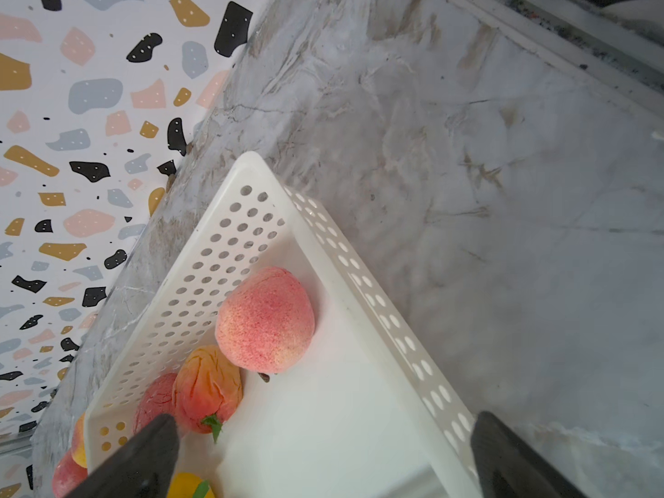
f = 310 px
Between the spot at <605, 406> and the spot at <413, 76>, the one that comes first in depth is the spot at <605, 406>.
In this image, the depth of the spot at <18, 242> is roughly 42.3 cm.
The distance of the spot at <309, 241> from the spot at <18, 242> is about 50.4 cm.
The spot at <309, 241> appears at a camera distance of 16.4 cm.
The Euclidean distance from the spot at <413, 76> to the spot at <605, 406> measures 21.4 cm.
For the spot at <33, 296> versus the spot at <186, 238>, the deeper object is the spot at <33, 296>.
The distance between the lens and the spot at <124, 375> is 29.3 cm.
